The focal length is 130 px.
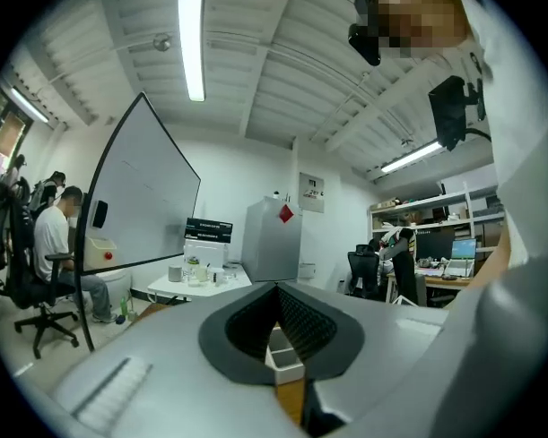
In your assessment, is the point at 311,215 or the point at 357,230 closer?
the point at 311,215

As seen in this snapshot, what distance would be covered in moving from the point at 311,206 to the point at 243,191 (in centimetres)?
104.4

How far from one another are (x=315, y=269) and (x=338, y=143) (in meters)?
2.094

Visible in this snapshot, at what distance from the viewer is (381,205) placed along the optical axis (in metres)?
2.407

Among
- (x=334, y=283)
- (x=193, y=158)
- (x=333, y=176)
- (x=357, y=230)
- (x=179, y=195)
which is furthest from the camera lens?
(x=357, y=230)

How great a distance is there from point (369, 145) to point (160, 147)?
3086mm

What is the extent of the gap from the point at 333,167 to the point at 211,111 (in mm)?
2300

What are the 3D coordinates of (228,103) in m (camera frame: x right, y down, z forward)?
(-0.663, -1.693, 1.558)

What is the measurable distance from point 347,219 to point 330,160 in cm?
118.6

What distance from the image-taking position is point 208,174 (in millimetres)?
1793

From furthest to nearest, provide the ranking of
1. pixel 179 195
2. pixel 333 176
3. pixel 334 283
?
pixel 333 176 > pixel 334 283 > pixel 179 195

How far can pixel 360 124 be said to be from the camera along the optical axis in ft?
5.005

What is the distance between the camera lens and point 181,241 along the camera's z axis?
47.22 inches

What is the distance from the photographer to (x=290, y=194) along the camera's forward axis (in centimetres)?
207.8

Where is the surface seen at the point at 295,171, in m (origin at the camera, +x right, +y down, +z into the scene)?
(0.342, -0.754, 2.061)

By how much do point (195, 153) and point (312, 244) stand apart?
7.358ft

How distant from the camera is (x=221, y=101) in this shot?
1517 millimetres

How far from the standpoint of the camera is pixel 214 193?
1785 millimetres

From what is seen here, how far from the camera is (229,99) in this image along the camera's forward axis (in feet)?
4.907

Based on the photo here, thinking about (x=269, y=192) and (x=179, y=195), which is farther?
(x=269, y=192)

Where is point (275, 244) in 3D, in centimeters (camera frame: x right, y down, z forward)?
(1.8, 25.3, 134.5)

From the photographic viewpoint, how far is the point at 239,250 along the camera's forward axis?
175.3 centimetres
